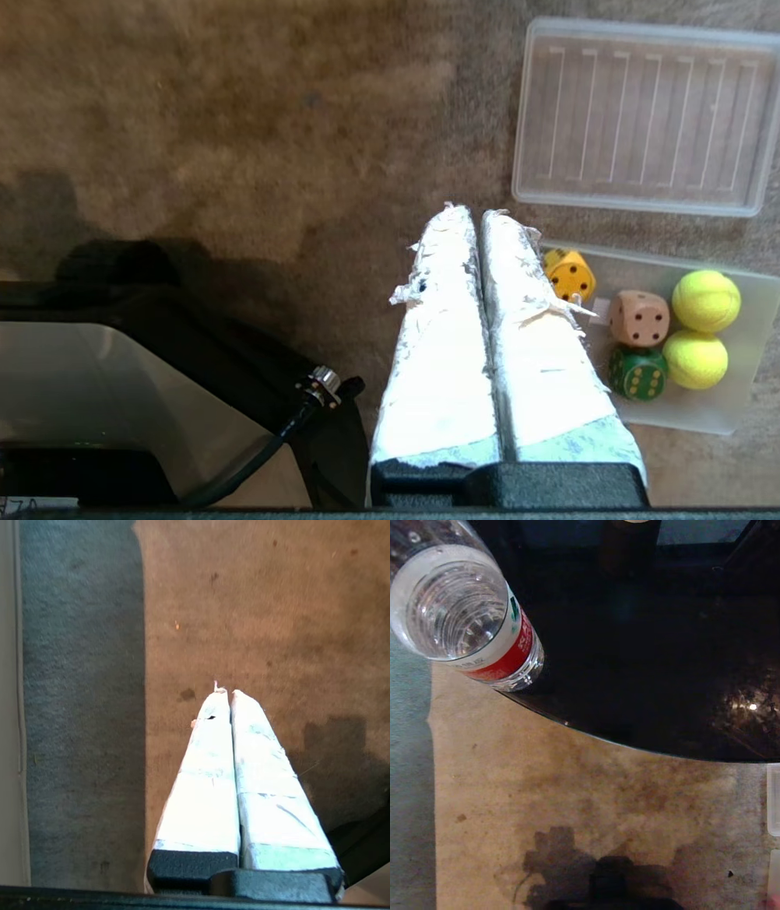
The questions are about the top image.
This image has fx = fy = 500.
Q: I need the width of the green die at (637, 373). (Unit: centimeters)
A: 6.1
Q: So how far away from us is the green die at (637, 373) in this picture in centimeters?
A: 54.5
